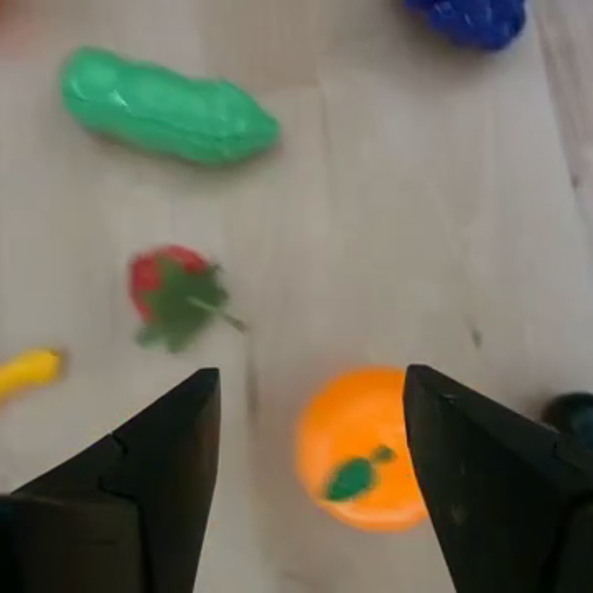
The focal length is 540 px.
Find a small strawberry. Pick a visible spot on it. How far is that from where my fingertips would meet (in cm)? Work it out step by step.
Where the fingertips would meet: pixel (301, 395), depth ≈ 11.0 cm
Small strawberry: pixel (178, 295), depth ≈ 18.3 cm
Ahead = object depth - fingertip depth = 18.3 - 11.0 = 7.3 cm
Right of the fingertips ≈ -3.5 cm
Down from the fingertips ≈ -2.1 cm
Total distance = √(ahead² + right² + down²) = √(7.3² + (-3.5)² + (-2.1)²) = 8.4 cm
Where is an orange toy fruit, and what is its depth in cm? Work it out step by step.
Pixel: (354, 460)
Edge pixels: (343, 374), (367, 529)
Size in the image = √((367 - 343)² + (529 - 374)²) = 157 px
True size ≈ 4.7 cm
Distance = focal length × true size / size in the image = 540 × 4.7 / 157 = 16.2 cm
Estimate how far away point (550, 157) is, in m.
0.216
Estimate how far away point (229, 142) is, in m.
0.199
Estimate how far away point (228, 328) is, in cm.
20.9
